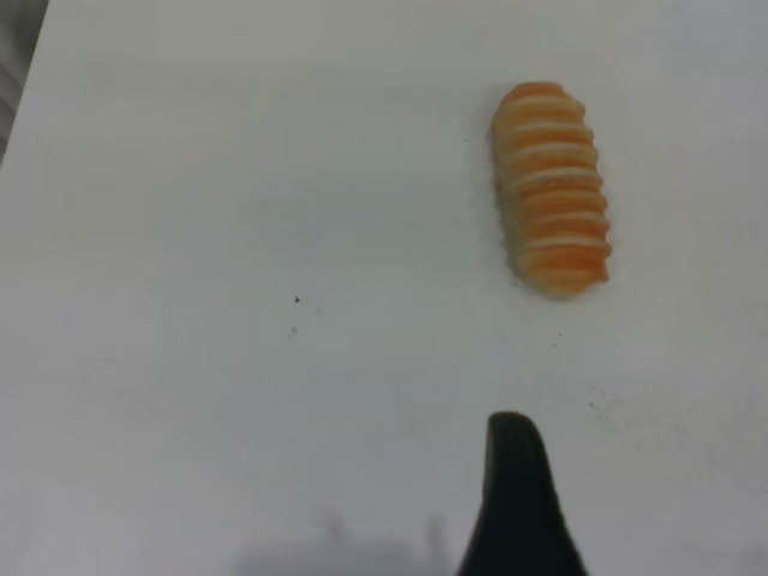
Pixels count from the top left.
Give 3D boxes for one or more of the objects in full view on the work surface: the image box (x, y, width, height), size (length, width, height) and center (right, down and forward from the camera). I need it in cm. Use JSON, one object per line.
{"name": "orange ridged bread roll", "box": [491, 82, 120, 214], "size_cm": [14.3, 6.1, 4.2], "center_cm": [10.5, -6.1, 47.4]}

